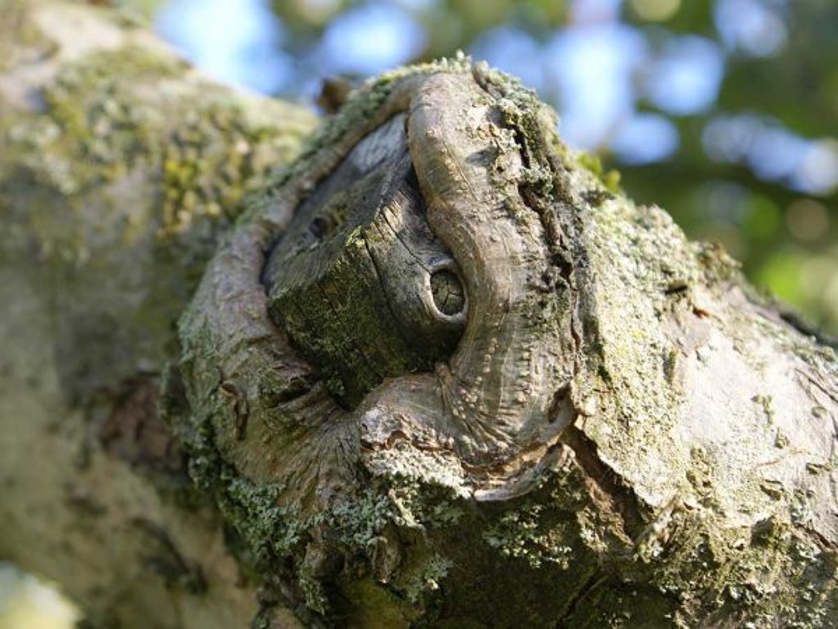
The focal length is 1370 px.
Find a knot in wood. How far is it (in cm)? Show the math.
Position in the image: (366, 274)
Opposite edges: (355, 406), (369, 134)
Apparent size = √((369 − 355)² + (406 − 134)²) = 272 px
Actual size ≈ 6.0 cm
Distance from the camera = focal length × actual size ÷ apparent size = 1370 × 6.0 ÷ 272 = 30.2 cm
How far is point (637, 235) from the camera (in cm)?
32.0
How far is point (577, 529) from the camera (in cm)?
27.9
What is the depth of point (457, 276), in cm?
29.6
